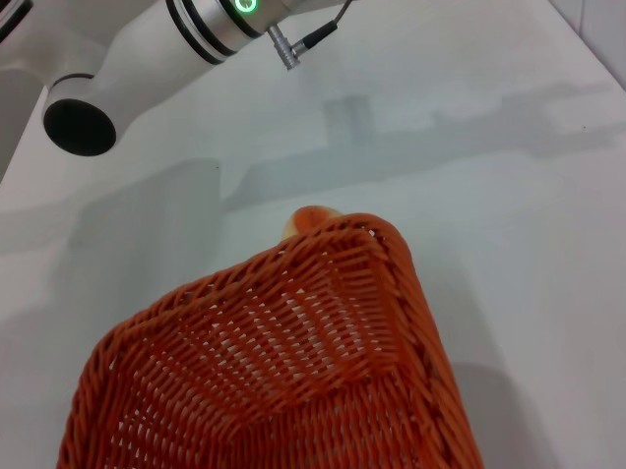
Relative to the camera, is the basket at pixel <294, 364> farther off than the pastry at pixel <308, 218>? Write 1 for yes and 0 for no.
0
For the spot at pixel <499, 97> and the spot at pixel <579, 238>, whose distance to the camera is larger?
The spot at pixel <499, 97>.
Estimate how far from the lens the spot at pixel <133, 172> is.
572 mm.
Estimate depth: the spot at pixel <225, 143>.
574 mm.
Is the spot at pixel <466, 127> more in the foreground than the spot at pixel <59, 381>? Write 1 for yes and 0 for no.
0
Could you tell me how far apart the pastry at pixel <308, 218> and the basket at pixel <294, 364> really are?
113 mm.
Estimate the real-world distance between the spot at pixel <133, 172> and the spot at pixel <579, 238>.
393 mm.
